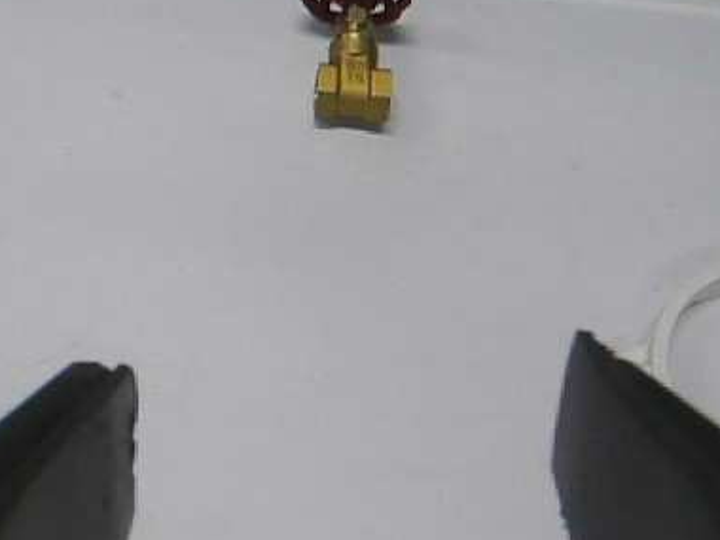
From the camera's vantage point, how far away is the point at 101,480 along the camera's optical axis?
0.337ft

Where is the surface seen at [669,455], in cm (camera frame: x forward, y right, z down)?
(9.2, 3.0, 1.8)

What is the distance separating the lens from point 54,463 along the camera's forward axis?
0.09 meters

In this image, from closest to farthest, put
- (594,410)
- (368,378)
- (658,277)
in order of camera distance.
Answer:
(594,410) → (368,378) → (658,277)

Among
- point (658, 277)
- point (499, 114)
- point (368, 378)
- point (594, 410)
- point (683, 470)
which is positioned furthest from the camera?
point (499, 114)

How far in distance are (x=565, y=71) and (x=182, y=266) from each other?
21.7 cm

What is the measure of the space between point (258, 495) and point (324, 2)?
232 mm

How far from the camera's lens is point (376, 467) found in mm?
341

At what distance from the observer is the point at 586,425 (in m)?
0.11

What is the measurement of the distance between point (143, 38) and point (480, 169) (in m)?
0.17

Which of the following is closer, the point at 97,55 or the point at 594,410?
the point at 594,410

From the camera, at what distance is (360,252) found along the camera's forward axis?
38.8 centimetres

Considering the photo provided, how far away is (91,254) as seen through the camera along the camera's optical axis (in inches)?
14.58

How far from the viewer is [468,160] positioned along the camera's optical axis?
422 mm

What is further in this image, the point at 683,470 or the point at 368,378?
the point at 368,378

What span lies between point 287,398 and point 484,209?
0.12 metres

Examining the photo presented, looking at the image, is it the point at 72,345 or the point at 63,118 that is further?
the point at 63,118

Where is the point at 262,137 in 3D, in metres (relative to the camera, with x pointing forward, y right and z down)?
(0.413, -0.044, -0.060)

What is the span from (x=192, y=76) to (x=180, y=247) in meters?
0.09

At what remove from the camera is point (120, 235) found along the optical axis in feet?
1.24

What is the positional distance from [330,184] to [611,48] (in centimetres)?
17.4

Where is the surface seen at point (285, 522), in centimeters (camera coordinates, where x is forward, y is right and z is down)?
(32.7, -2.6, 8.6)

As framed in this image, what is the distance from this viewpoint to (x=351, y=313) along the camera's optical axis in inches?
14.67
